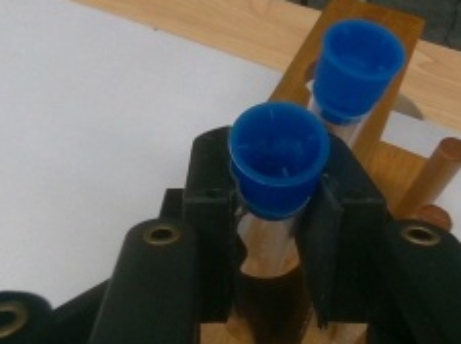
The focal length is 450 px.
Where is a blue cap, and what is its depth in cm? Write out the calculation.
Location: (361, 60)
Opposite edges: (323, 51), (382, 92)
Apparent size = sqrt((382 - 323)**2 + (92 - 51)**2) = 72 px
True size ~ 1.4 cm
Depth = focal length * true size / apparent size = 450 * 1.4 / 72 = 8.8 cm
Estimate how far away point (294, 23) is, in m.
0.33
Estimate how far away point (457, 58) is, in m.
0.31
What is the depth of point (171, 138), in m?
0.24
